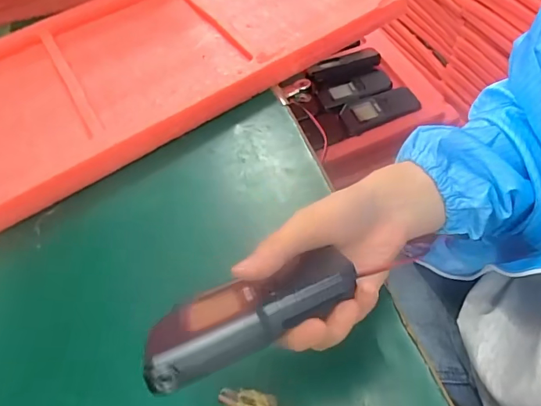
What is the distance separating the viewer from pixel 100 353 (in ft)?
1.21

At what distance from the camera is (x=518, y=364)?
35.5 centimetres

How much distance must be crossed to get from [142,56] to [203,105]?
144mm

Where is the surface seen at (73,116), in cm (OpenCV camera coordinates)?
(-20.3, -9.4, 50.1)

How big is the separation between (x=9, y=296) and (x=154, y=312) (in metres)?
0.13

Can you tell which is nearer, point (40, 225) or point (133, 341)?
point (133, 341)

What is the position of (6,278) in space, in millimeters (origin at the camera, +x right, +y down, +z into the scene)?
(-217, 59, 423)

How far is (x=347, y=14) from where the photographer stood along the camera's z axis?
517 mm

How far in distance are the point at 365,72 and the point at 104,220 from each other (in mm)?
430

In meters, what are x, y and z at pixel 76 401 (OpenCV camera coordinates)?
(-0.131, 0.135, 0.353)

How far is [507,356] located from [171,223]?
307 millimetres

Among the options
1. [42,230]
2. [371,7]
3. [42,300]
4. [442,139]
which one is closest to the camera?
[442,139]

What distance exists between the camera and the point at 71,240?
17.02 inches

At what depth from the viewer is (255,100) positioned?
0.50m

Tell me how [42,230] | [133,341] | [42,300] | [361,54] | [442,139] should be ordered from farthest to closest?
[361,54], [42,230], [42,300], [133,341], [442,139]

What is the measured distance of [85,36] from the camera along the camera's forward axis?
0.60 metres

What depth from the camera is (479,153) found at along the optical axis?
32.0 centimetres

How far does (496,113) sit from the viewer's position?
351mm

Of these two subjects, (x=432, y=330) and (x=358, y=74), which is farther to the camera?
(x=358, y=74)

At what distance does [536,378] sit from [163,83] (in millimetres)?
454

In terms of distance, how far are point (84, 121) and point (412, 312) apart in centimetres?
42.5

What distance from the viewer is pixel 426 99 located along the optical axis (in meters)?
1.37

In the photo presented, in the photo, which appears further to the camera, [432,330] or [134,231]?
[432,330]
